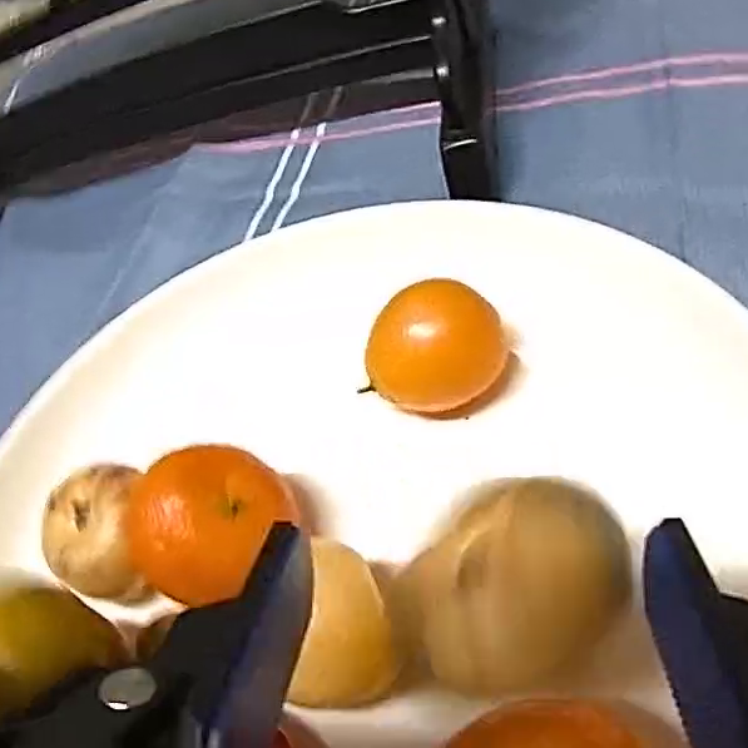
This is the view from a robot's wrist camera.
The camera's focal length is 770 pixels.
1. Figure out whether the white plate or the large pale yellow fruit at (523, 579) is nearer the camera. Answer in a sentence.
Of the large pale yellow fruit at (523, 579) and the white plate, the camera is closer to the large pale yellow fruit.
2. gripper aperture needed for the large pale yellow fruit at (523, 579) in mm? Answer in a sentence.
A gripper closing on the large pale yellow fruit at (523, 579) needs an opening of about 51 mm.
